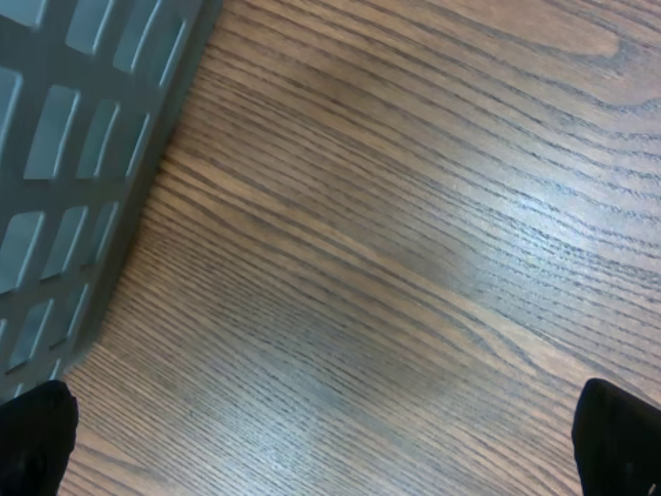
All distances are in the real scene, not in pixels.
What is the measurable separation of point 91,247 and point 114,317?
72 millimetres

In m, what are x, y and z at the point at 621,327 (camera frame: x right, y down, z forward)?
(0.125, 0.034, 0.196)

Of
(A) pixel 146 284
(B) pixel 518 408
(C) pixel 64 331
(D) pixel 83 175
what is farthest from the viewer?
(A) pixel 146 284

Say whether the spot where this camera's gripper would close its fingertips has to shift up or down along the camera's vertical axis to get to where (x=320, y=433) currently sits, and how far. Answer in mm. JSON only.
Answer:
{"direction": "down", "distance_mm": 58}

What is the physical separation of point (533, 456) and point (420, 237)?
11.3cm

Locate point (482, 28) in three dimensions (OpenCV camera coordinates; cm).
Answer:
(6.4, -9.3, 19.2)

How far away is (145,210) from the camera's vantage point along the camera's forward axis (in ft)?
0.729

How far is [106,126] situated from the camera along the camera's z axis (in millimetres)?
144

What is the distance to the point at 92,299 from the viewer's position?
19.8 cm

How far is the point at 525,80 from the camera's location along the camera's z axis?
0.628 ft

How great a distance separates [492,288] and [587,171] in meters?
0.063

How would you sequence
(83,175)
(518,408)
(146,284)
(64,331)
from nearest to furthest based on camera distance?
(83,175), (64,331), (518,408), (146,284)

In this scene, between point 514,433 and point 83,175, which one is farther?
point 514,433

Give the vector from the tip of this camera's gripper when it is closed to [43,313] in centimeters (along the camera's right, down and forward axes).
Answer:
(-10.2, -1.0, 6.6)

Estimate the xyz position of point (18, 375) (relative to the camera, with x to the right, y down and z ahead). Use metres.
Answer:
(-0.115, 0.047, 0.159)

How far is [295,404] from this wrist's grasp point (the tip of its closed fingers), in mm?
135

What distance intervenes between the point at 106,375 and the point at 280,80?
0.178 m

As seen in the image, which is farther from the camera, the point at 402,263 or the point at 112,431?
the point at 112,431

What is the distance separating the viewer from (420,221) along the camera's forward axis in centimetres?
20.4

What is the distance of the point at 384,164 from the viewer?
203 mm

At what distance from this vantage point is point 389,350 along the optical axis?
0.696 feet

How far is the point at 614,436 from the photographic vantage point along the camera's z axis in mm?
63

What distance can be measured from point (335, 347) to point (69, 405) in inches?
5.29

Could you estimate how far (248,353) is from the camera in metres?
0.222

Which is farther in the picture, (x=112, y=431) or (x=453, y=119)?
(x=112, y=431)

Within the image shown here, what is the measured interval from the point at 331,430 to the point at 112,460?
0.126 m

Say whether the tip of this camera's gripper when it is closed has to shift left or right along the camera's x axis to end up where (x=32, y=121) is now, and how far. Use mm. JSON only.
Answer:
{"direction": "left", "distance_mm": 70}
